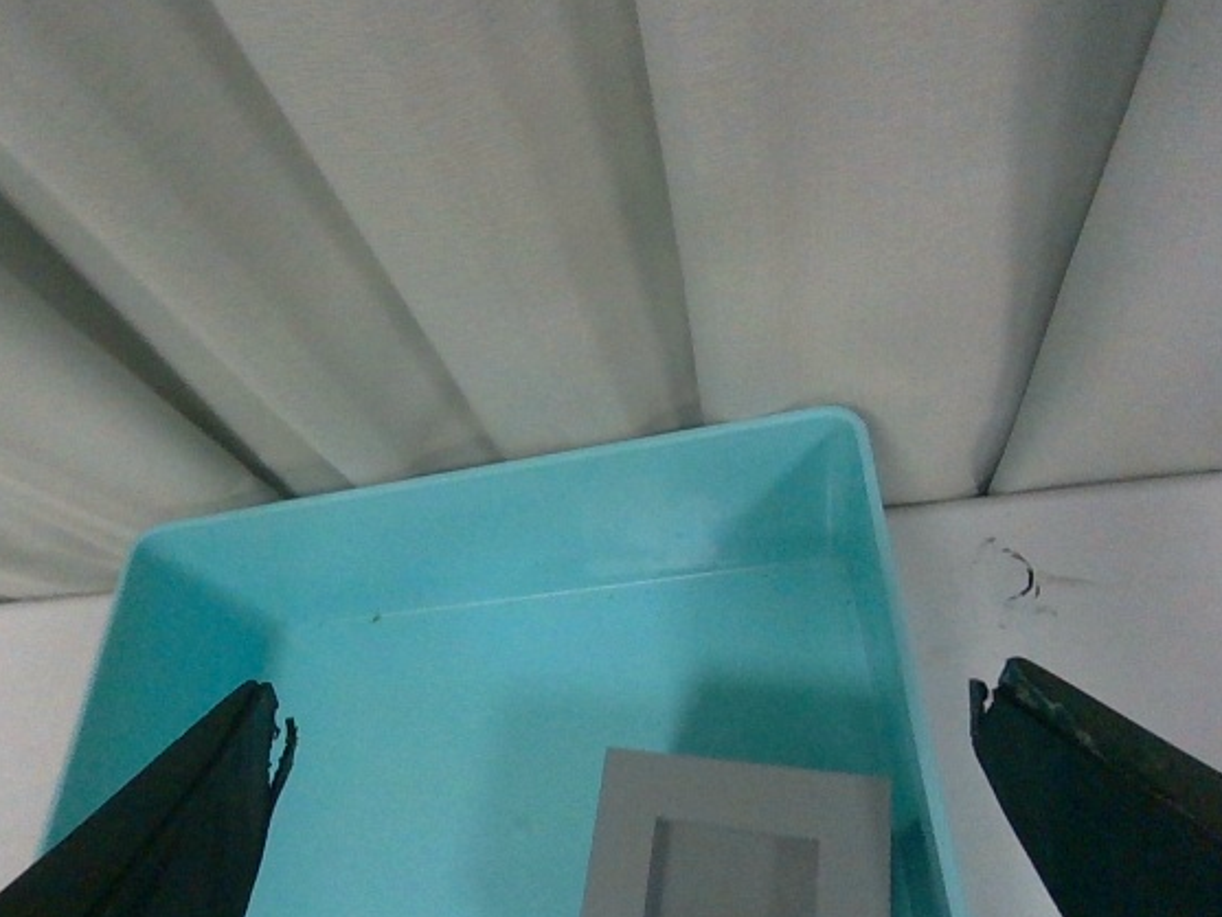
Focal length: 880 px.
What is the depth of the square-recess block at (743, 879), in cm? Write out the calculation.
Real span ≈ 8.9 cm
Endpoints: (589, 879), (889, 879)
Span in the image = 889 - 589 = 300 px
Distance = focal length · real span / span in the image = 880 · 8.9 / 300 = 26.1 cm
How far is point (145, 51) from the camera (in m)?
0.209
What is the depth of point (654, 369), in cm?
31.1
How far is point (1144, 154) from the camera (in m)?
0.202
